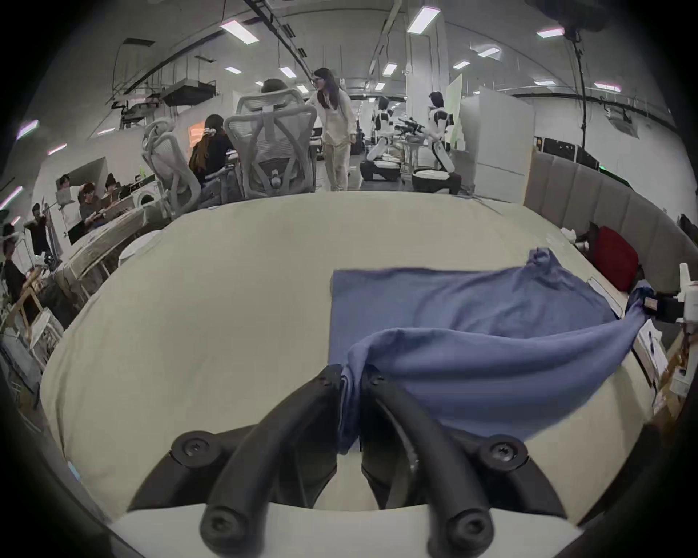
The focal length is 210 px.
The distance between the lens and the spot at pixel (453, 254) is 436 mm.
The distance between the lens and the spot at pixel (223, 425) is 163 mm.
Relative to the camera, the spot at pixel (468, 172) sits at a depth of 2615 mm.
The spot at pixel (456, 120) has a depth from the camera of 2440 mm.
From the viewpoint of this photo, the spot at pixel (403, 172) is 3330 mm away.
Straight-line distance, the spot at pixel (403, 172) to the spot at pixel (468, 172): 1165 mm.
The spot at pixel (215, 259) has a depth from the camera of 450 mm.
